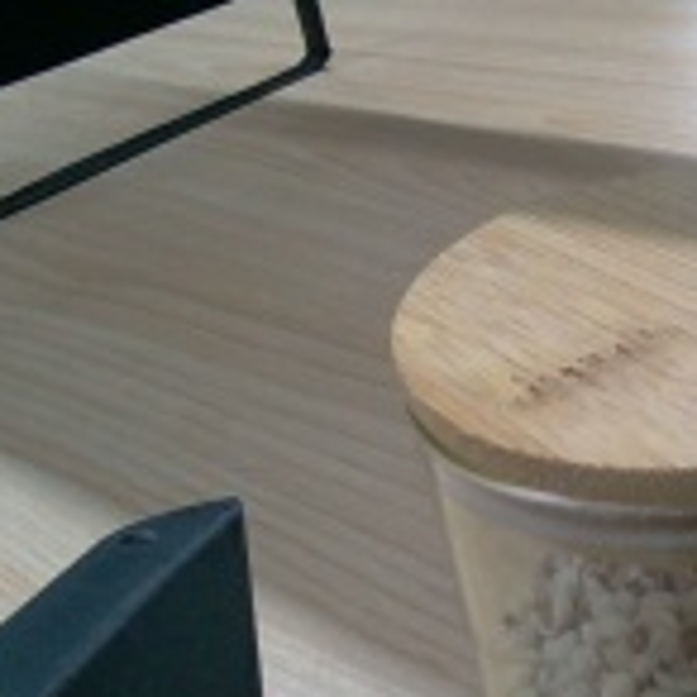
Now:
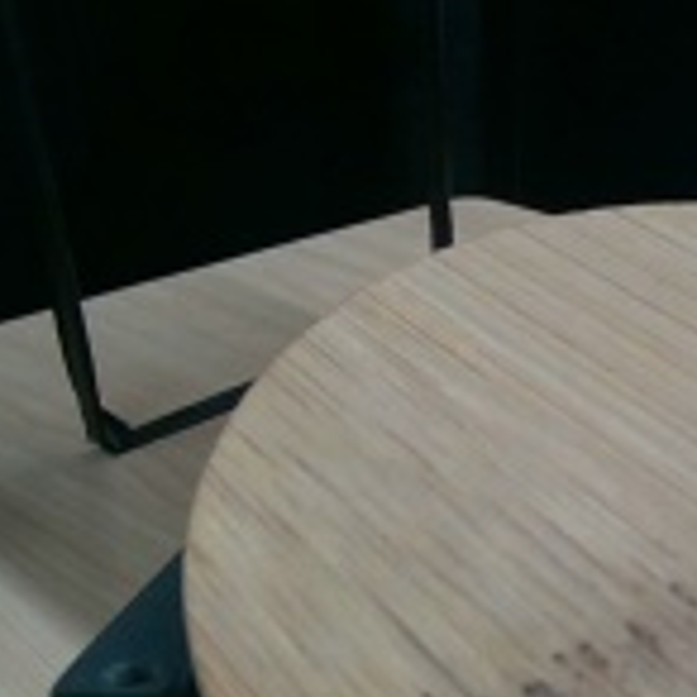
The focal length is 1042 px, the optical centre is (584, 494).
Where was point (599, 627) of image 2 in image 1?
moved
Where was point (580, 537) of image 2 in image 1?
moved
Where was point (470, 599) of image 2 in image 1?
moved
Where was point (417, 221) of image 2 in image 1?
out of view
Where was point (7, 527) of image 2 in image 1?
out of view
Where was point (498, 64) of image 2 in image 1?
out of view
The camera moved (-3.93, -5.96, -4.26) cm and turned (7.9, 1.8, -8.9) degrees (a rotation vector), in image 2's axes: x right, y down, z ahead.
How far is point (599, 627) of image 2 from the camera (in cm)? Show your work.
Match in image 1: it moved, so can't triangulate
Depth: about 6.8 cm
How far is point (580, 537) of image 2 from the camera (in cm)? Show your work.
Match in image 1: it moved, so can't triangulate
Depth: about 7.5 cm
